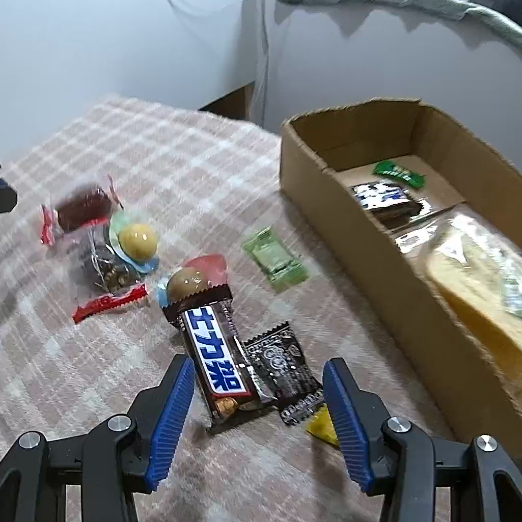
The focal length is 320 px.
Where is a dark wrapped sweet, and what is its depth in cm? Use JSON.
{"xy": [287, 369], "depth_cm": 15.9}
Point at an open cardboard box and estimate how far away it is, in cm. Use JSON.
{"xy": [361, 247], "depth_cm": 16.8}
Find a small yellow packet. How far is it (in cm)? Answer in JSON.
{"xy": [323, 426], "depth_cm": 14.9}
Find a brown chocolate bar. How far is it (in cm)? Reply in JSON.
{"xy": [216, 362], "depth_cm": 15.2}
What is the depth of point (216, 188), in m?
0.25
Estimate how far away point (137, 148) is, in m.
0.29
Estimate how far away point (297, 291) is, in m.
0.20
